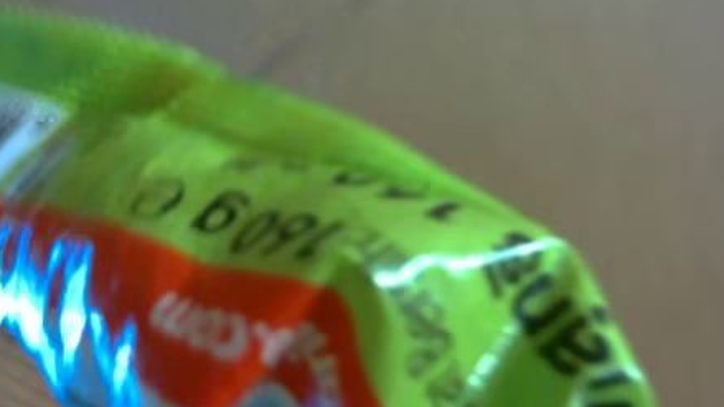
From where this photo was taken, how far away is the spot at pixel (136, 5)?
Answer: The camera is 193 millimetres from the spot at pixel (136, 5).
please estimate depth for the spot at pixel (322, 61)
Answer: Looks like 212 millimetres.
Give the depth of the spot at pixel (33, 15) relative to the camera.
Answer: It's roughly 190 millimetres from the lens.
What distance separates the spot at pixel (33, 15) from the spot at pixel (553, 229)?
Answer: approx 242 millimetres
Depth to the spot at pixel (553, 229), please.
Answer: Depth: 266 millimetres.
